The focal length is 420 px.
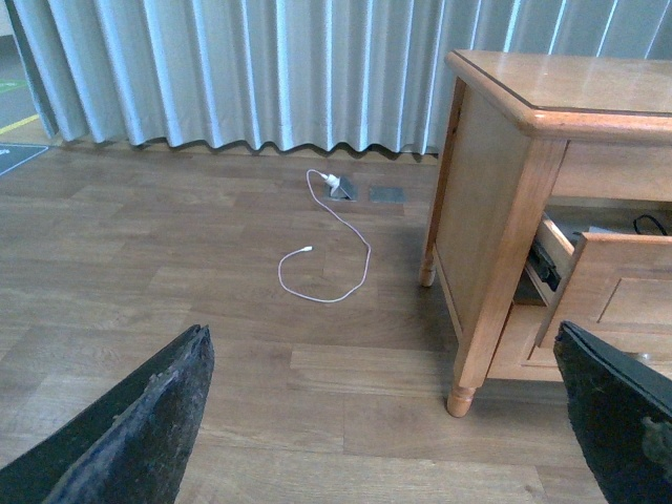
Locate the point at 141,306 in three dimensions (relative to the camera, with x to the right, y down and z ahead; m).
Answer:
(-0.441, 0.108, 0.945)

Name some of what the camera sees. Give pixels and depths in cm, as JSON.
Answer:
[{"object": "honey-brown wooden nightstand", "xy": [494, 209], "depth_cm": 53.1}]

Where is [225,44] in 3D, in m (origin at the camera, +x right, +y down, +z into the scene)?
(-0.410, -0.793, 1.542)

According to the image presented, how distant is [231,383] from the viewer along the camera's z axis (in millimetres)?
770

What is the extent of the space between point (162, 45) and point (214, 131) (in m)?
0.35

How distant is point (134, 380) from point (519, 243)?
1.606ft

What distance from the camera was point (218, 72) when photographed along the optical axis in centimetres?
160.1

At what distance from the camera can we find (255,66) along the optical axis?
1.58 m

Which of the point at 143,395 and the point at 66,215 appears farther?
the point at 66,215

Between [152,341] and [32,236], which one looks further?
[32,236]

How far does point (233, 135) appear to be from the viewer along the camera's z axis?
5.807 feet

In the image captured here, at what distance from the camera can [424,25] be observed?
152.9 centimetres

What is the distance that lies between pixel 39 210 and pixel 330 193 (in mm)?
936

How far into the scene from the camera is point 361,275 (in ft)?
3.48

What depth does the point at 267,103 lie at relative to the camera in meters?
1.68

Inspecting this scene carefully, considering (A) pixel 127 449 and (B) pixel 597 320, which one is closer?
(A) pixel 127 449

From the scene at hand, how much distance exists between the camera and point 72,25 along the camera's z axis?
152.6 cm

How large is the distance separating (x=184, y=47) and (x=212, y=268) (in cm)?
96.8
